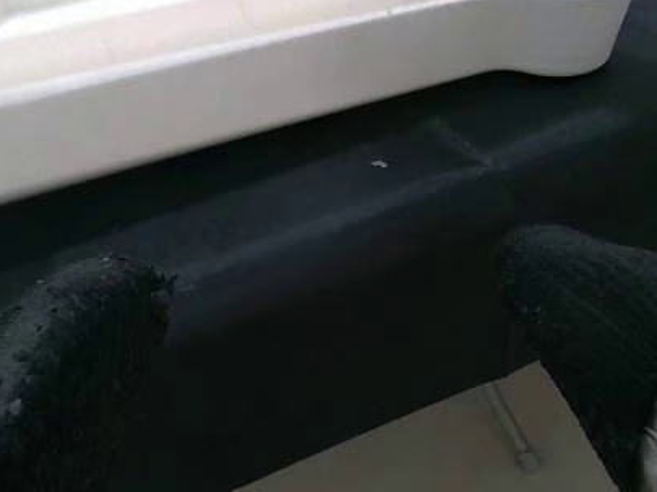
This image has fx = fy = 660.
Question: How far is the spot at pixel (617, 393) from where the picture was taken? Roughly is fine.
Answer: Approx. 3 inches

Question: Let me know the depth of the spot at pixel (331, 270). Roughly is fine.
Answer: Approx. 9 inches

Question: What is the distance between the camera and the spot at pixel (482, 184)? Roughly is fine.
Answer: Approx. 9 inches

